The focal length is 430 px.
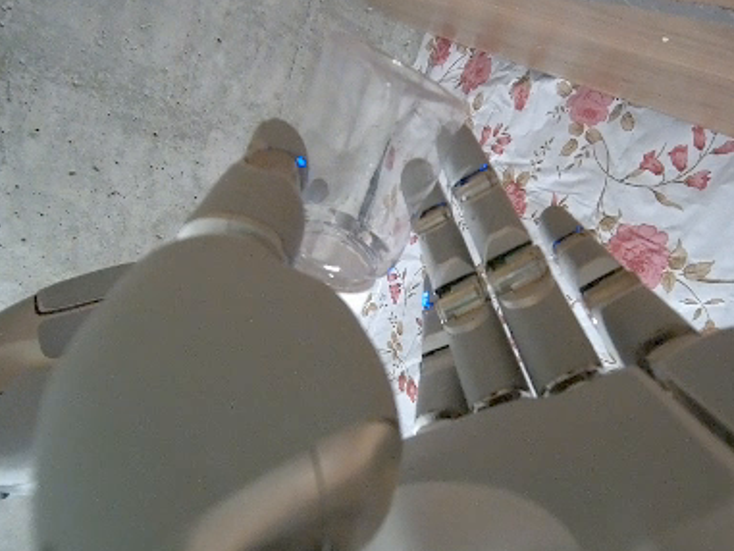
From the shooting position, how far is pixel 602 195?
50.9cm

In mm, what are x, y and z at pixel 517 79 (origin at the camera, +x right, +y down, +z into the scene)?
(219, -258, 615)

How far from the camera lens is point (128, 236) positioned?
0.765m

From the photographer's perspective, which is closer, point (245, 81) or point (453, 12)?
point (453, 12)

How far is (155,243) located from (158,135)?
0.565ft

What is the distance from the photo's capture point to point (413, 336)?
76.7 centimetres

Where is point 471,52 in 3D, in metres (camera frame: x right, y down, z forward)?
(0.167, -0.320, 0.681)

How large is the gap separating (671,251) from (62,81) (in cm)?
78.7

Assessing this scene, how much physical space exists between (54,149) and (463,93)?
597mm

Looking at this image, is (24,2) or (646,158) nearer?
(646,158)

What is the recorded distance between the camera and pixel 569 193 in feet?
1.791

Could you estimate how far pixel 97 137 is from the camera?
67.9 cm

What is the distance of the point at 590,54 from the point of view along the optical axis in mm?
391

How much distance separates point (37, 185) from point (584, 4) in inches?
28.44

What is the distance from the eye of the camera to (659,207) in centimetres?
45.6

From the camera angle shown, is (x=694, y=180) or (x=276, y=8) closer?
(x=694, y=180)

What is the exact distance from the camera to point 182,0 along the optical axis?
2.140 feet
